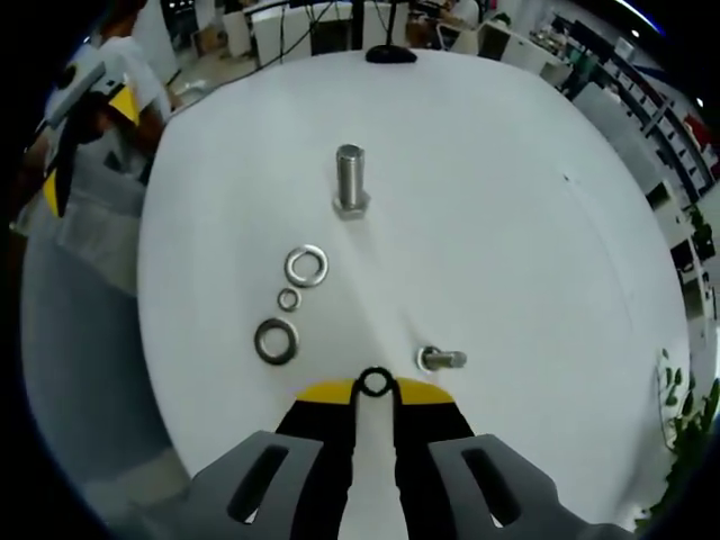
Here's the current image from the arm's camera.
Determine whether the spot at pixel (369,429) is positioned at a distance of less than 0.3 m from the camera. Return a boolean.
true
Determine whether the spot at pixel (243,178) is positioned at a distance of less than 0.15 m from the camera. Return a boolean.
false
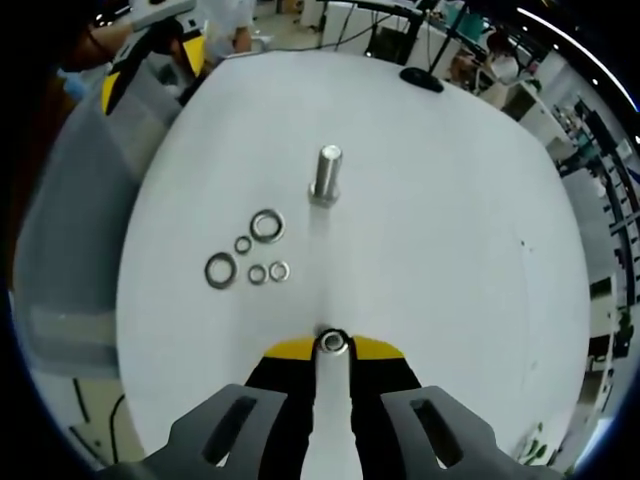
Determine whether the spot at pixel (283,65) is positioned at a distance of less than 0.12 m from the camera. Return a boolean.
false
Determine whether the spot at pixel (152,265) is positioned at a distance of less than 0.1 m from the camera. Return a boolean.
false
